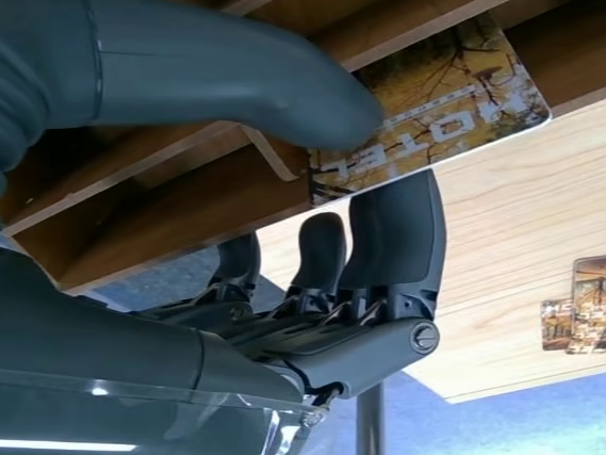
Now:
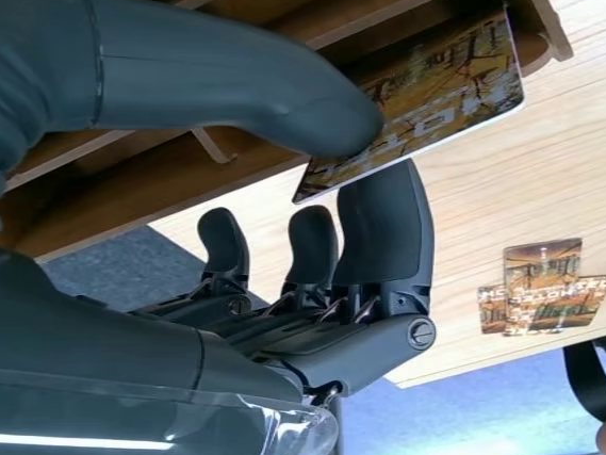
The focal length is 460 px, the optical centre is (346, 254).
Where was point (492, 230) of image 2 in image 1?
[563, 240]
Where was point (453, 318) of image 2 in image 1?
[512, 332]
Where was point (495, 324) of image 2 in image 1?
[558, 340]
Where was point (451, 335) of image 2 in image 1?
[508, 350]
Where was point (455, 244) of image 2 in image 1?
[520, 254]
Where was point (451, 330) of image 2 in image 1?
[509, 345]
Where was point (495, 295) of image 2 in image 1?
[561, 310]
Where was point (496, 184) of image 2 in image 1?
[571, 190]
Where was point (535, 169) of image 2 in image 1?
out of view
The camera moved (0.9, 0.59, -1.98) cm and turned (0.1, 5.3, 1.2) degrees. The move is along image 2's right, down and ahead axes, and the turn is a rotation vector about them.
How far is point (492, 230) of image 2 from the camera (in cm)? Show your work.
Match in image 1: (563, 240)
Lens distortion: small
With the camera's turn undone = (563, 240) rotated by (-0.1, -5.3, -1.2) degrees = (513, 237)
Shift in x = 513 - 492 = 21 px
Pixels from centre = 513 - 346 = 167 px
Depth = (focal length * move right - pixels from centre * move ahead) / shift = (460 * 0.9 - 167 * (-1.98)) / 21 = (414 - (-330.66)) / 21 = 744.66 / 21 = 35.5 cm
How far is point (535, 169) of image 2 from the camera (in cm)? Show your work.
Match in image 1: out of view, so can't triangulate
Estimated depth: about 31.0 cm
